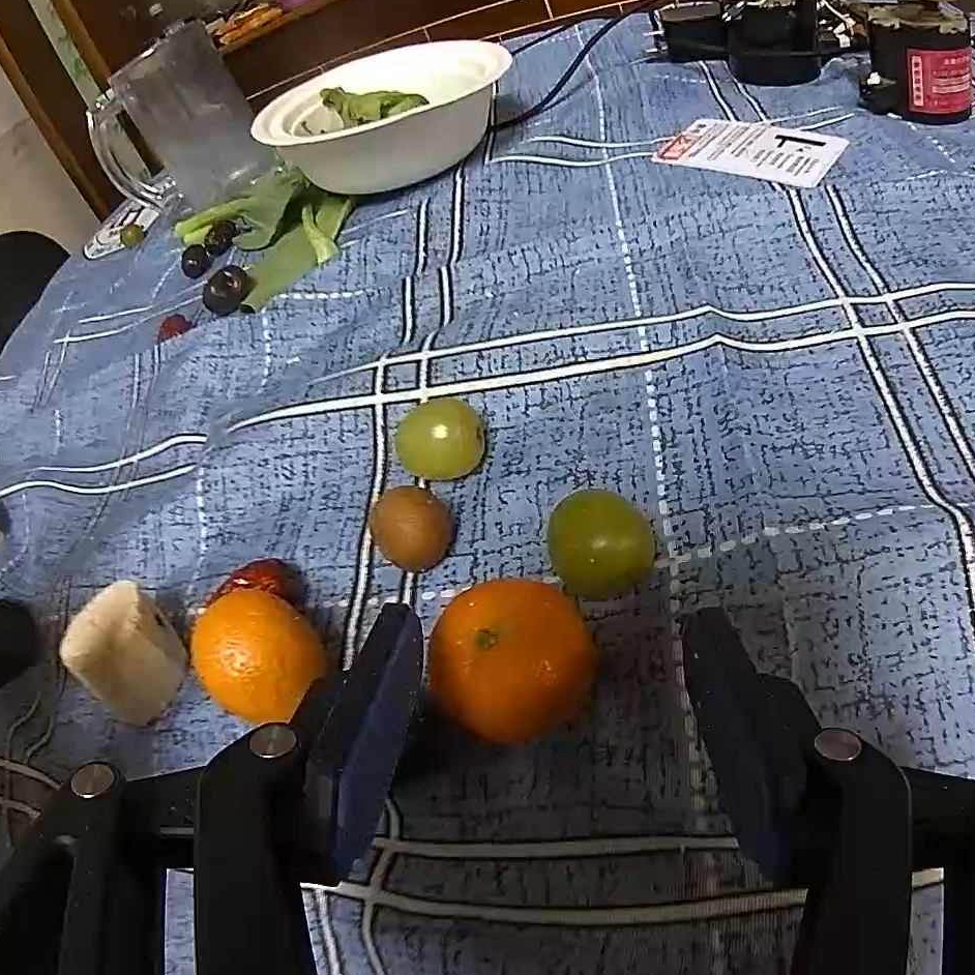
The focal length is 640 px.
Looking at this photo, is the kiwi or the white bowl farther from where the picture was taken? Answer in a sentence.
Answer: The white bowl is the farther one.
The kiwi: how wide? Tell me briefly.
Answer: Approximately 24 mm.
At what distance from the camera does the red can appear? Tell me briefly.
Answer: 228 mm from the camera.
Need depth of the card from the camera. Tell me briefly.
Answer: 262 mm.
